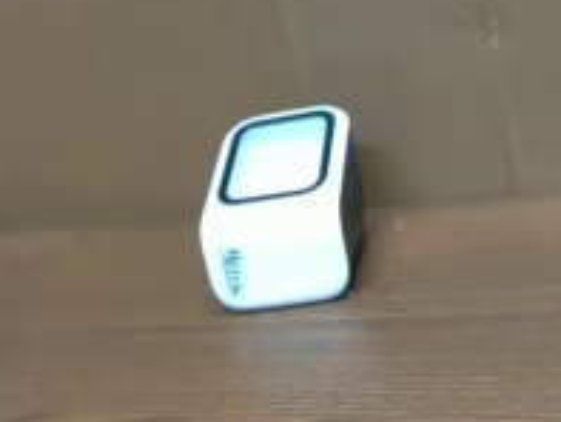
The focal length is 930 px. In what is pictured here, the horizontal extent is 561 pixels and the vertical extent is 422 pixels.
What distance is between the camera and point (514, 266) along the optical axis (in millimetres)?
549

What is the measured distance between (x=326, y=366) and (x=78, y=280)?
0.28 metres

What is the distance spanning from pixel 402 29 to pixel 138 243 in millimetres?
275

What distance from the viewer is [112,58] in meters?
0.75

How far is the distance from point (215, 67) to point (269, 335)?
0.25 meters

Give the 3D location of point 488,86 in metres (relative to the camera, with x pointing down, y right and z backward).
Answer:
(-0.085, 0.144, -0.624)

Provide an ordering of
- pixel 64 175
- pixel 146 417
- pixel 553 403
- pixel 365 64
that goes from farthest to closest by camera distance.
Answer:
pixel 64 175 → pixel 365 64 → pixel 146 417 → pixel 553 403

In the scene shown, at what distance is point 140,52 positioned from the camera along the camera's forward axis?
738 millimetres

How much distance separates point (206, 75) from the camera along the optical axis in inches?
28.35

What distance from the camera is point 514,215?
2.029ft

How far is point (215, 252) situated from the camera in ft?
1.89

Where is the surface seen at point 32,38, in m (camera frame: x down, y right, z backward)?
(-0.138, -0.196, -0.780)

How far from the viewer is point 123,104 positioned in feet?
2.52

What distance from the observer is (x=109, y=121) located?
0.78 m

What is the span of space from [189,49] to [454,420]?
1.288ft

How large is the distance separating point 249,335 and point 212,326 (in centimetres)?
3.5

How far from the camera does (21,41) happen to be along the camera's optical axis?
30.96 inches

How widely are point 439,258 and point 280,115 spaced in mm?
149

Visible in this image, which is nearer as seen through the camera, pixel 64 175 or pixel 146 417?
pixel 146 417

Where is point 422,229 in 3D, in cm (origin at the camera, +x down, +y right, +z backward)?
(1.3, 10.0, -63.2)

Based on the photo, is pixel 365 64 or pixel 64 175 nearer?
pixel 365 64

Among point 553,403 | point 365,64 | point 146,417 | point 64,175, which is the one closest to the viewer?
point 553,403
